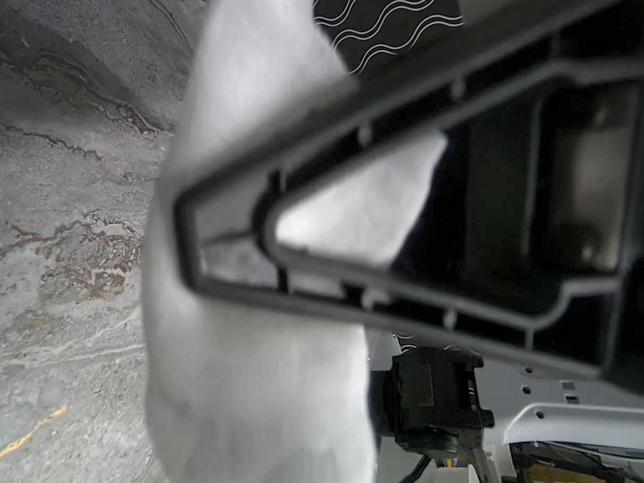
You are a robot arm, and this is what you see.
what's the real distance the spot at (x=210, y=445) to the spot at (x=99, y=205)
[m]
Approx. 0.183 m
what's the real distance the spot at (x=23, y=161) to the spot at (x=102, y=247)
[m]
Approx. 0.059 m
what's the real distance the spot at (x=60, y=190) to the spot at (x=110, y=118)
[m]
Approx. 0.063 m
Estimate how far from the lens the spot at (x=60, y=190) is. [m]
Approx. 0.175 m
